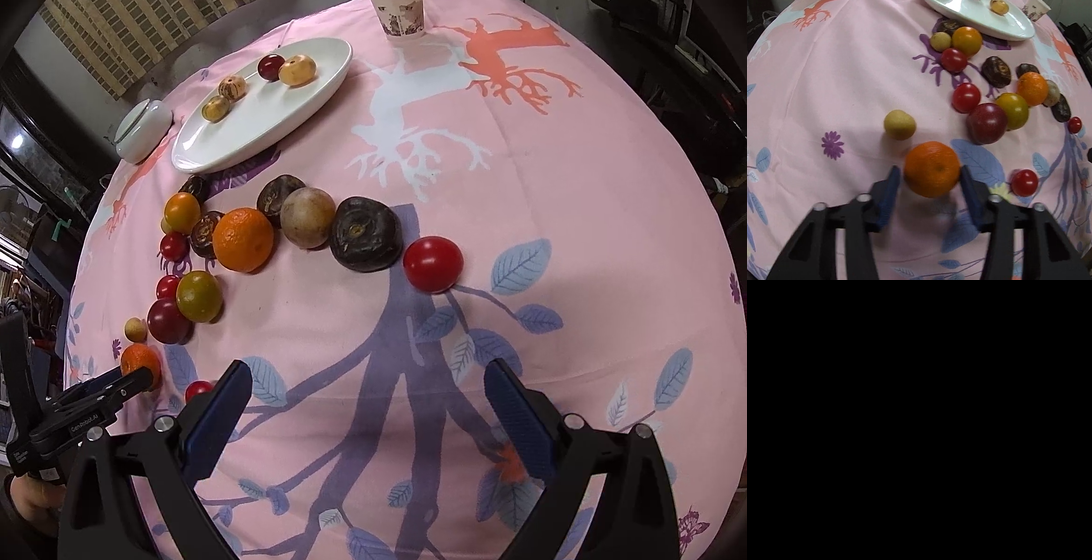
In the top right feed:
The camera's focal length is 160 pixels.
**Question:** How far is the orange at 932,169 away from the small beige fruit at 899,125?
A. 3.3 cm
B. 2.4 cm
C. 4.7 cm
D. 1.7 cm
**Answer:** C.

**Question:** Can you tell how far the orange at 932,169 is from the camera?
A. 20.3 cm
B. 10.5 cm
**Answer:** B.

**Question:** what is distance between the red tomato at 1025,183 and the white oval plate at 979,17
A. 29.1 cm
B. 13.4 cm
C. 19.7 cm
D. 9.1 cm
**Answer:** A.

